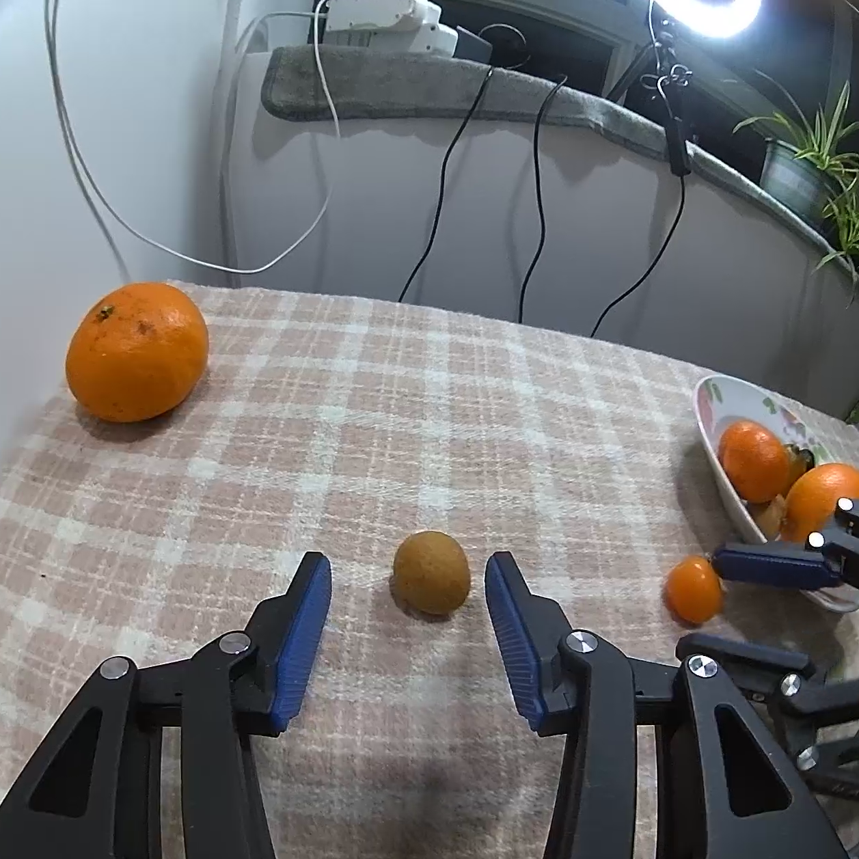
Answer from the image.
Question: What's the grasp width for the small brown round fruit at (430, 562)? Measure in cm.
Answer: 2.5 cm

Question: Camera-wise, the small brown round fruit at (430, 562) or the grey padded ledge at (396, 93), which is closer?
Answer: the small brown round fruit

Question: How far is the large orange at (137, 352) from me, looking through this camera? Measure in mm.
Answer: 140 mm

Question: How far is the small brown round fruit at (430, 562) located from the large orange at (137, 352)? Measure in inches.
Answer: 5.4 in

